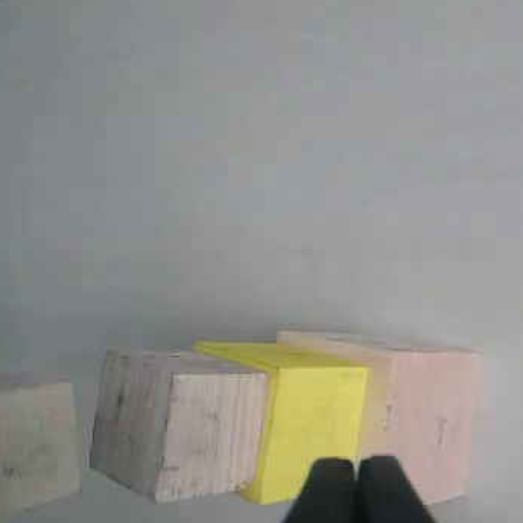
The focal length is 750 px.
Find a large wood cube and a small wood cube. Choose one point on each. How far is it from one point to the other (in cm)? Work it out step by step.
Large wood cube: at (421, 391), depth ≈ 39.1 cm
Small wood cube: at (178, 414), depth ≈ 29.8 cm
Offset in the image plane ≈ 10.6 cm
Depth offset = 39.1 − 29.8 = 9.3 cm
Straight-line distance = √(offset in the image plane² + depth offset²) = √(10.6² + 9.3²) = 14.1 cm
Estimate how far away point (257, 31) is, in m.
0.562
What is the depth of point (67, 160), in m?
0.725
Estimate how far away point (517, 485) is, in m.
0.404
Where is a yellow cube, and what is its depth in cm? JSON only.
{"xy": [316, 391], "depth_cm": 35.1}
